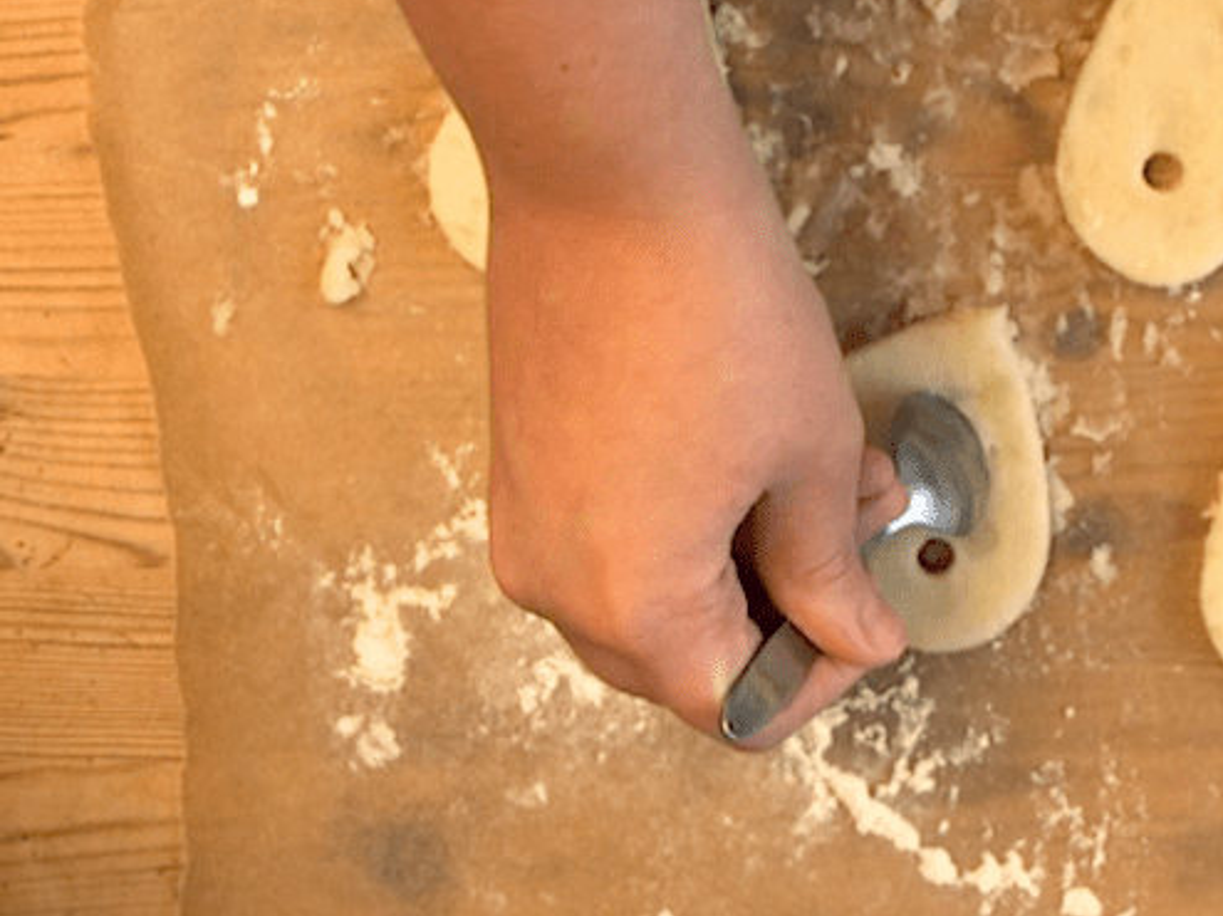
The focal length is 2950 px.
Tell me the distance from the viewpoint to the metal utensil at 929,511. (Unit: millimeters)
~642 millimeters
